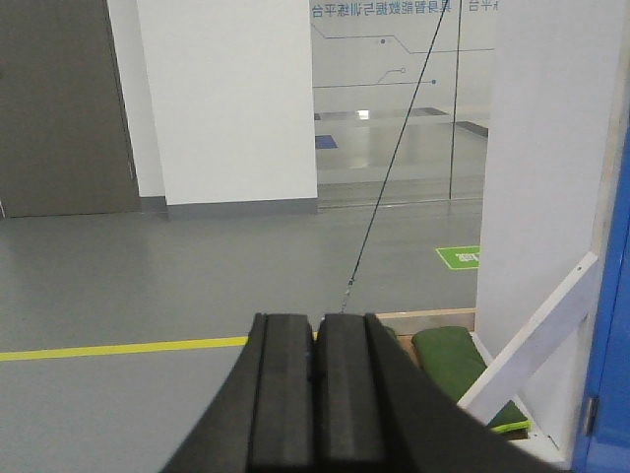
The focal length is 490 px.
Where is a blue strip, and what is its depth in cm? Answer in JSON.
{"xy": [615, 326], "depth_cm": 99.8}
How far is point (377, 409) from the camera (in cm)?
9.0
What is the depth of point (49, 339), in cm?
191.4
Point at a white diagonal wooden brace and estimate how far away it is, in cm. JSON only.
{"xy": [532, 345], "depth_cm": 107.0}
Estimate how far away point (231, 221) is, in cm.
310.1
